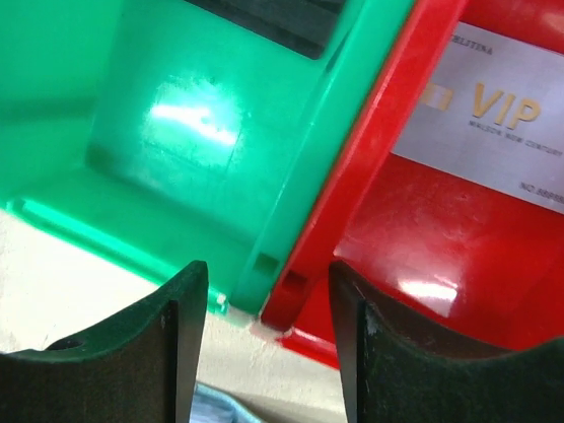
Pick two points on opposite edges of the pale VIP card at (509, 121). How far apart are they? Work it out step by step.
True span ~ 5.6 cm
Edges: (487, 186), (535, 47)
Span in pixels = sqrt((535 - 487)**2 + (186 - 47)**2) = 147 px
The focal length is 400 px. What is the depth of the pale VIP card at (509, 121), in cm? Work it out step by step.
Distance = focal length * true span / span in pixels = 400 * 5.6 / 147 = 15.2 cm
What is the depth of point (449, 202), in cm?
17.4
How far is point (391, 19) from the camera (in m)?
0.089
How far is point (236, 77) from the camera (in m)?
0.172
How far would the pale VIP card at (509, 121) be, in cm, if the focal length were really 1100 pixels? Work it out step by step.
Distance = focal length * true span / span in pixels = 1100 * 5.6 / 147 = 41.9 cm
